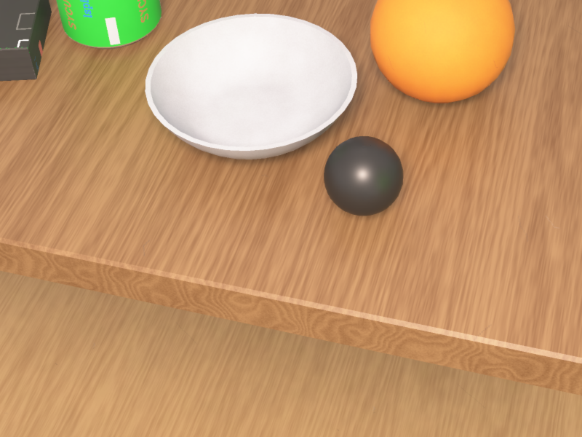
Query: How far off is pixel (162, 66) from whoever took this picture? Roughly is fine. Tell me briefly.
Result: It's 0.62 m away.
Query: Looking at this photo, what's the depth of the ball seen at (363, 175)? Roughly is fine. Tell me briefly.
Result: 0.54 m.
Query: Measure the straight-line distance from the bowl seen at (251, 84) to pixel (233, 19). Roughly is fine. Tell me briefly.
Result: About 0.04 m apart.
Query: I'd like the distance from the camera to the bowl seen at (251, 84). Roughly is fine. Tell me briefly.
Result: It's roughly 0.65 m from the lens.
